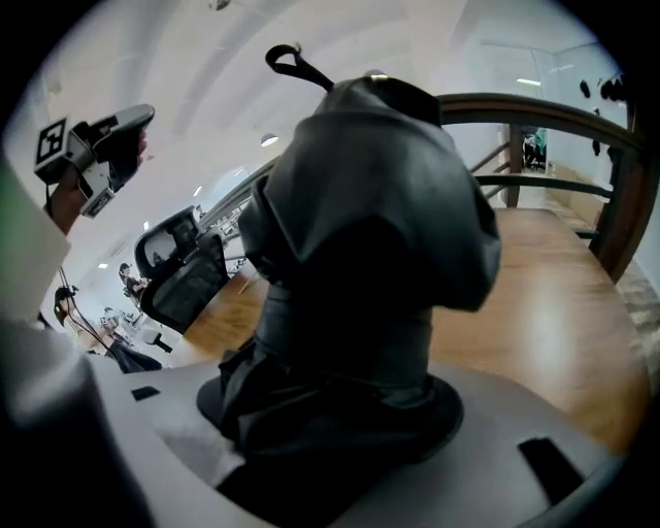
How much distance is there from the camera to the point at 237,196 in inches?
27.26
